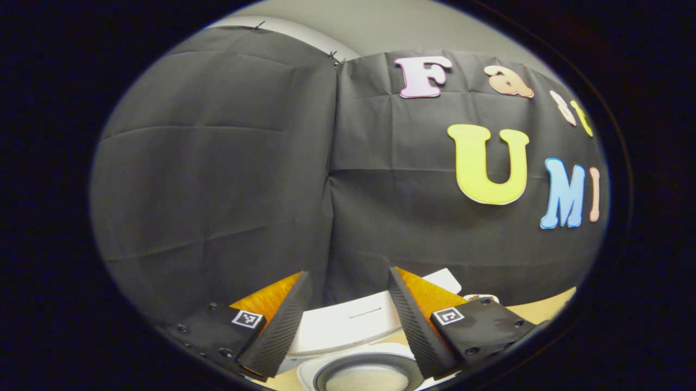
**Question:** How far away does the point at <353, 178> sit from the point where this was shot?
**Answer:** Approximately 0.764 meters

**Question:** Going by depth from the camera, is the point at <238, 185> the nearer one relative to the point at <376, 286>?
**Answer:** Yes

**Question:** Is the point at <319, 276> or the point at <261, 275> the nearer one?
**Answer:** The point at <261, 275>

